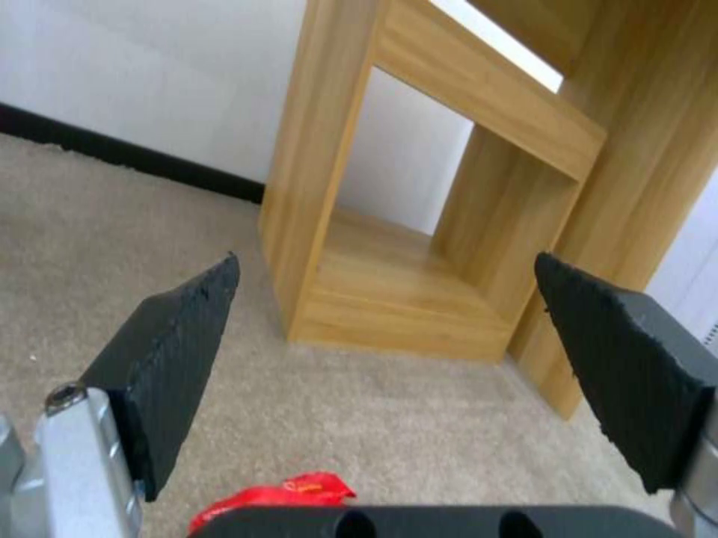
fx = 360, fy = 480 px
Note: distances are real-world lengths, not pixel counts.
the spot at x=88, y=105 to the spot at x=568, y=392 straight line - 1182 millimeters
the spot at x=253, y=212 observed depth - 969 millimeters
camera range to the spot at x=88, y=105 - 801 millimeters
